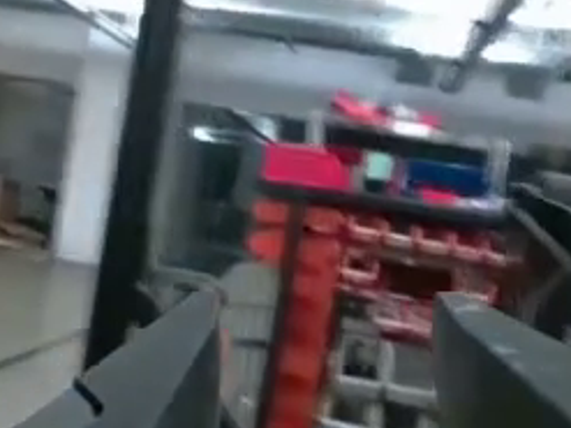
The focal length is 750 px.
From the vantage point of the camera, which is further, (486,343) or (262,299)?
(262,299)

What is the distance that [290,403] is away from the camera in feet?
8.149

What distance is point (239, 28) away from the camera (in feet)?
16.048

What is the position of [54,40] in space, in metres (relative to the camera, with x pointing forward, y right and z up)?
(5.168, -1.630, 1.221)

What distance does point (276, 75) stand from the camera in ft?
16.320

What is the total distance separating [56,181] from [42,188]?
4.23 inches

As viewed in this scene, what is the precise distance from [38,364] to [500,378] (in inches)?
156.36

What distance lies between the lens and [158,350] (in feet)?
0.276

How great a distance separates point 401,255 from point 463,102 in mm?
2712

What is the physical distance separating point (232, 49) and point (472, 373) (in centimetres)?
503.3

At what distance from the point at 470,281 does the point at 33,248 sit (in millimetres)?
3749

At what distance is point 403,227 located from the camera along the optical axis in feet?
7.704

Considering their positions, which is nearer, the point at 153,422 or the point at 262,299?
the point at 153,422

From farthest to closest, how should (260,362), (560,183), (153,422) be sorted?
(260,362) → (560,183) → (153,422)

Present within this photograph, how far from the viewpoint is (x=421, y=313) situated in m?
2.275

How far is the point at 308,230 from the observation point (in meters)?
2.523

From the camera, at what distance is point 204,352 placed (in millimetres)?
87

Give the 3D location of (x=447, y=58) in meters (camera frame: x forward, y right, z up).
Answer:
(4.852, 1.036, 0.999)

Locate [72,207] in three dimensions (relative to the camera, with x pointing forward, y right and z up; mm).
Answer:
(5200, -1496, 50)

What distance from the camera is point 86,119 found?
5.187m

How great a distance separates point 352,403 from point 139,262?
1.687 metres

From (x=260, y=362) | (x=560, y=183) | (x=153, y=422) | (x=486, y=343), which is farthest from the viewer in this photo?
(x=260, y=362)
